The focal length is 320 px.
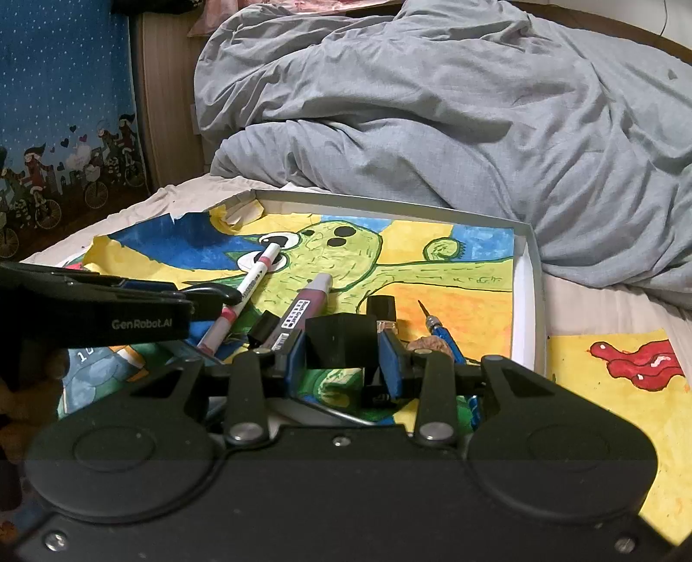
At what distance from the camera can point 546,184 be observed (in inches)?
10.19

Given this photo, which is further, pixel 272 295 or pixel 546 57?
pixel 546 57

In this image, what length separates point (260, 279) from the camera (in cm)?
26.9

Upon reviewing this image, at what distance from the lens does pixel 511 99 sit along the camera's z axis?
12.22 inches

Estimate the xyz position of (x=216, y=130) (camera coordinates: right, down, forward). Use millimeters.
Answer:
(-300, -324, 660)

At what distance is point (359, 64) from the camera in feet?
1.355

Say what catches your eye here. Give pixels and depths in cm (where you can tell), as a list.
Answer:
- green creature (328, 250): 31.8 cm
- shallow white tray (525, 276): 24.2 cm
- rumpled grey duvet (432, 108): 34.5 cm
- grey cap (323, 282): 24.1 cm
- blue-handled precision screwdriver (439, 335)

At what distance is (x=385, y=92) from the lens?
15.04 inches

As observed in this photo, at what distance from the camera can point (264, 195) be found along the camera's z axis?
416mm

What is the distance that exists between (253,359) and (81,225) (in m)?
1.085

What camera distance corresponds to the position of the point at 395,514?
0.037 m

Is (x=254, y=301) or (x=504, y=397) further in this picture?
(x=254, y=301)

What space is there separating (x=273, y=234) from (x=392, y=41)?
350mm

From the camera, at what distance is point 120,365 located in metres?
0.189

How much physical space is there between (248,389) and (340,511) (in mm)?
42

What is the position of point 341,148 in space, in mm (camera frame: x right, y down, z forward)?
(-4, -164, 419)

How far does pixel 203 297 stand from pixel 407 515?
0.187 metres

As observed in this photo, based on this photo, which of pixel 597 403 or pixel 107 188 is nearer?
pixel 597 403
